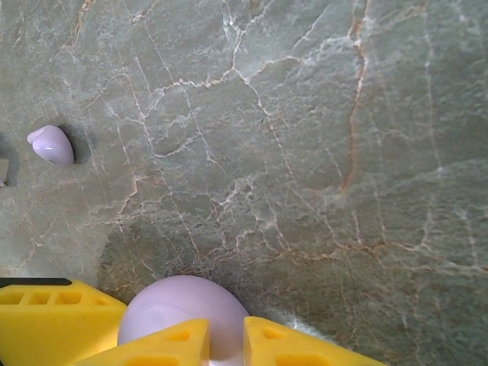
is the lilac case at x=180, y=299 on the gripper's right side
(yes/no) No.
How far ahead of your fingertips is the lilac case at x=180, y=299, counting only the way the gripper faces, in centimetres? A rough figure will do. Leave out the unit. 1
